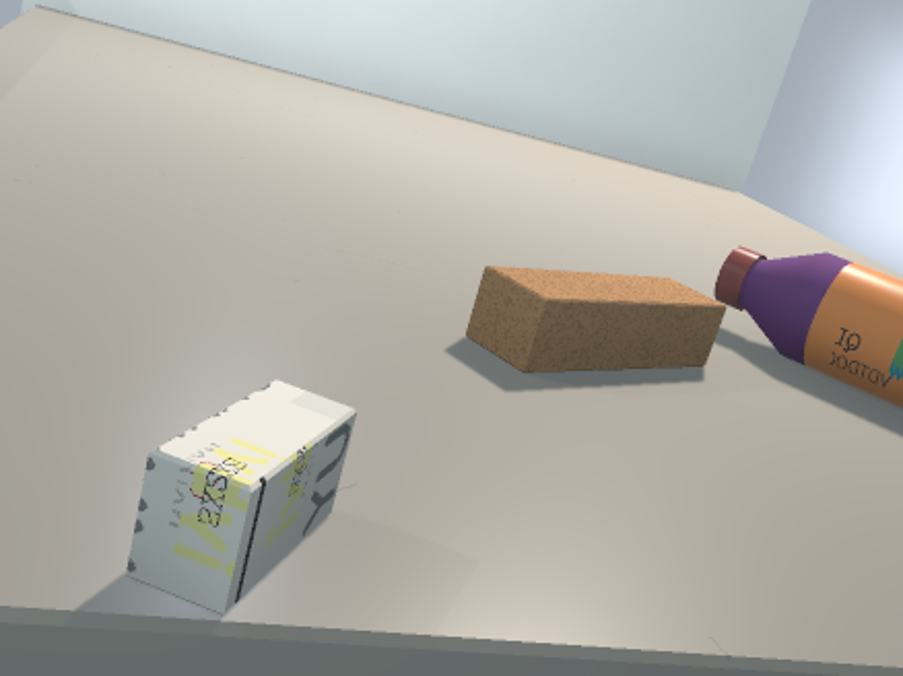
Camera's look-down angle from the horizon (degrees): 17
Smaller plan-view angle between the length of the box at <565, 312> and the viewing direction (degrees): 46
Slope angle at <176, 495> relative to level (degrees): 90
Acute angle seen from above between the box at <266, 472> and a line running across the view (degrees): 73
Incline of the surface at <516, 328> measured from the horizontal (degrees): 90
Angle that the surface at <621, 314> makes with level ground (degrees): 89
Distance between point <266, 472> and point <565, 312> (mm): 201
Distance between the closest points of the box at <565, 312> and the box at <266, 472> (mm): 147
